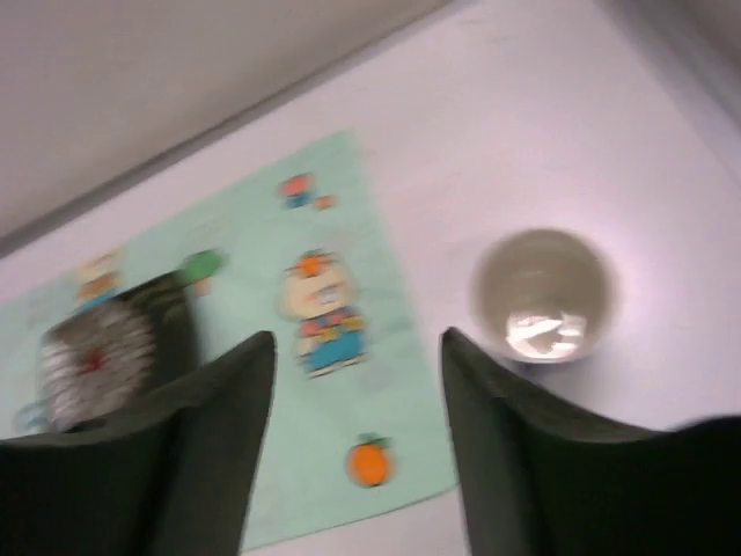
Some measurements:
The distance separating the cup from the fingertips is seventeen centimetres.
